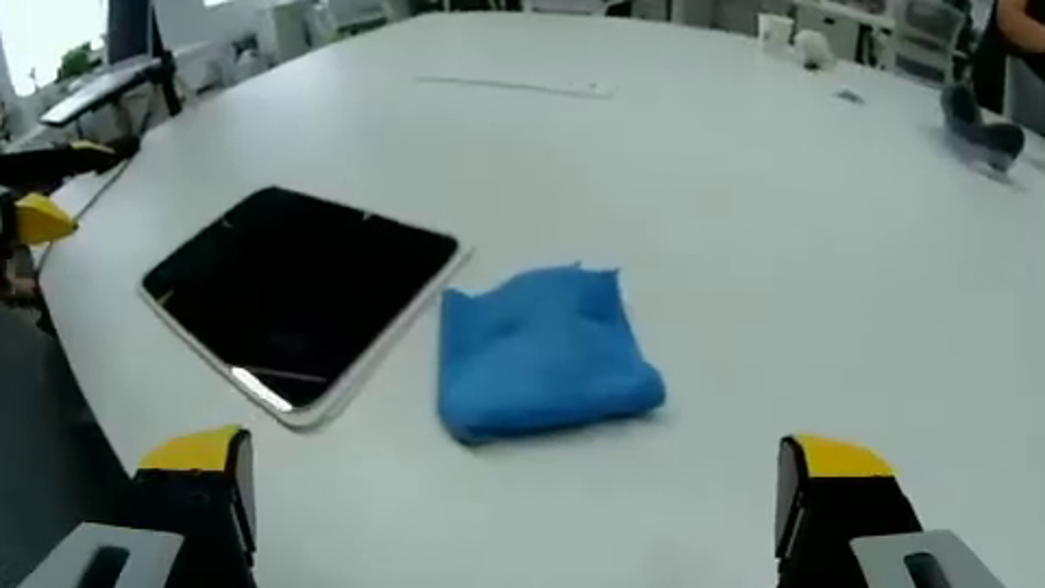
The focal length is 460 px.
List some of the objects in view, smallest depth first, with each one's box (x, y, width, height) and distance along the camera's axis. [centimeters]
- blue folded cloth: [440, 266, 224, 176]; 20.4 cm
- black tablet: [144, 187, 315, 238]; 26.8 cm
- white cup: [758, 13, 34, 41]; 70.5 cm

